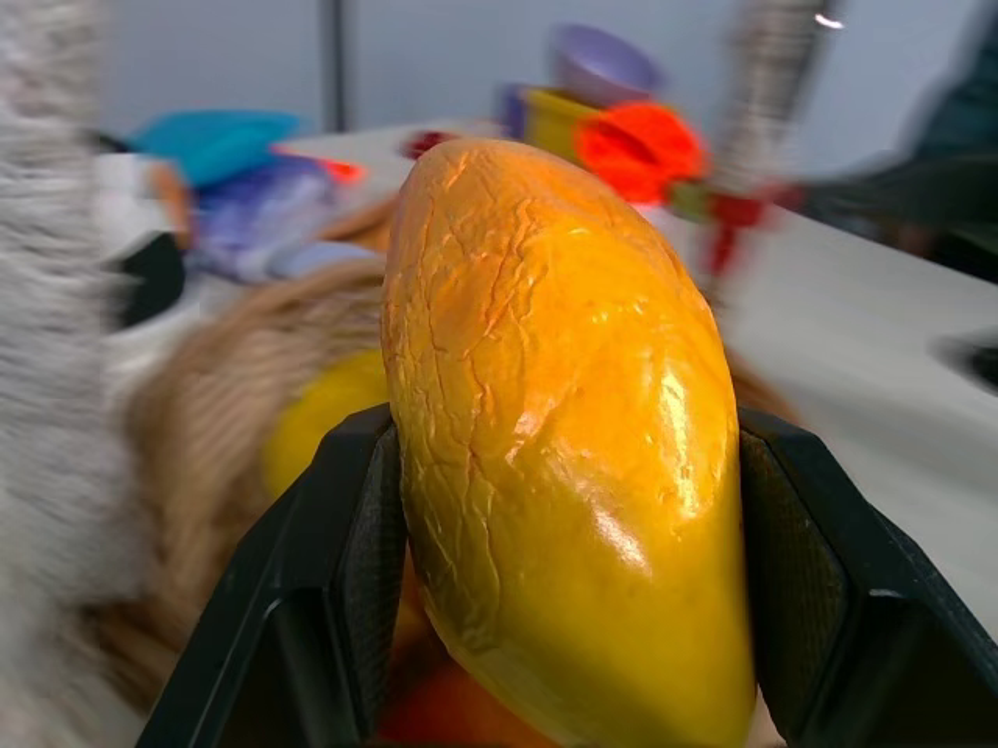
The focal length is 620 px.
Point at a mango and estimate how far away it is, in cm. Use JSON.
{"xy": [560, 419], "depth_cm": 6.8}
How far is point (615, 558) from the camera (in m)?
0.066
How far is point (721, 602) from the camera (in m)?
0.069
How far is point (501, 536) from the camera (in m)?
0.068
